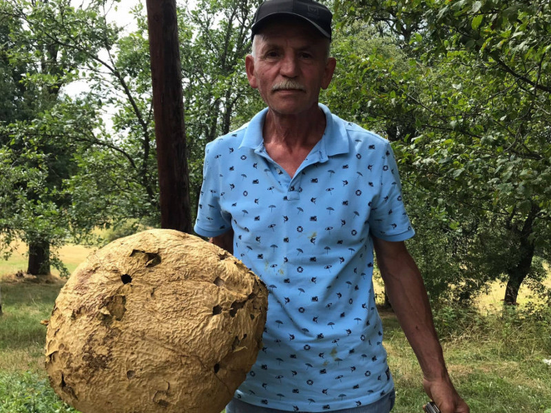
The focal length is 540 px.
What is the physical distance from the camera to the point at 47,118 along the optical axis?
455 inches

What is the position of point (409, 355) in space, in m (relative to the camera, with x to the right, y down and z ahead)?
(2.96, 3.30, 11.87)

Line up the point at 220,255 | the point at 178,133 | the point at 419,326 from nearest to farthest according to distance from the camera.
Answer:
the point at 220,255 < the point at 419,326 < the point at 178,133

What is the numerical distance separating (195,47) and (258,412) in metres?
12.1

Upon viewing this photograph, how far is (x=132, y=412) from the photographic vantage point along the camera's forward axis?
1524mm

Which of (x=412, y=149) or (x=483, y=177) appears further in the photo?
(x=412, y=149)

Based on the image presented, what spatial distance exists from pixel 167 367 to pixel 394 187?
42.0 inches

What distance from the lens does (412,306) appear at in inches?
84.3

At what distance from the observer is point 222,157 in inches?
86.5

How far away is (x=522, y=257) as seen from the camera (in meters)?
14.9

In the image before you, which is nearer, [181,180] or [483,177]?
[181,180]

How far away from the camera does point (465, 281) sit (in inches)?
581

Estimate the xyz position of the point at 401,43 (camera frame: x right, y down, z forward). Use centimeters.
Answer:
(464, -598, 1968)

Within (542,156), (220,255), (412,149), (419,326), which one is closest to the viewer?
(220,255)

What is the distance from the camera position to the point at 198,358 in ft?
5.03

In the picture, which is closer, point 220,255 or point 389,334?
point 220,255

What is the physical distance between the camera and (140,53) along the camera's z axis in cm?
1227

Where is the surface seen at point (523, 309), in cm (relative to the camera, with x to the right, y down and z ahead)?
(586, 244, 1269)

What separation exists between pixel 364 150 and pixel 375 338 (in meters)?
0.72

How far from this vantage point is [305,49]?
1.96 metres

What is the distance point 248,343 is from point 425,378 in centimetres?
88

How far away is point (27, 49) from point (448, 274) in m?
11.5

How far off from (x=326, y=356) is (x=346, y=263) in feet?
1.15
